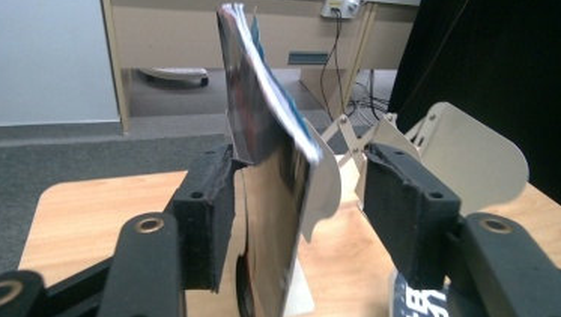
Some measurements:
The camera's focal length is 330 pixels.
Tell me how far into the scene the surface at x=382, y=93 sits, measured from the camera. Give it in cm. Round it. Just the number.
=> 215
For the log: distance between the surface at x=408, y=301 and the surface at x=382, y=248 (cm)? Round it. Just the number.
=> 12
The surface at x=382, y=248 and the surface at x=100, y=99: which one is nearer to the camera?
=> surface at x=382, y=248
What's the depth to the surface at x=408, y=301 (cm)? Round it. Just the number.
=> 33
From the camera, how far is the surface at x=181, y=116 (cm)? Round it. Just the number.
=> 174
